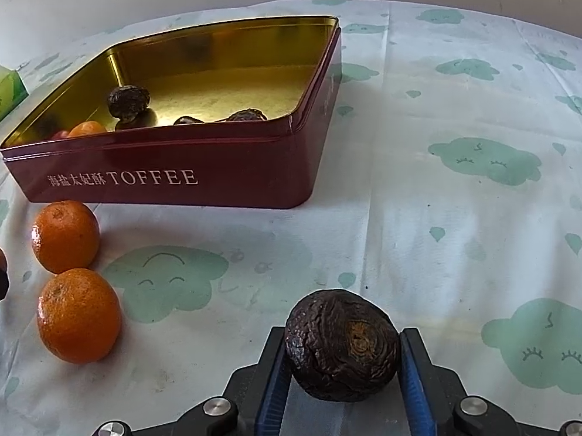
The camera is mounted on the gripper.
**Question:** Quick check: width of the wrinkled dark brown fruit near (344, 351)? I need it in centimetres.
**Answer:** Best guess: 3.5 cm.

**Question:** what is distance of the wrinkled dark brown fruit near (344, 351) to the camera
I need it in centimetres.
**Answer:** 10.2 cm from the camera.

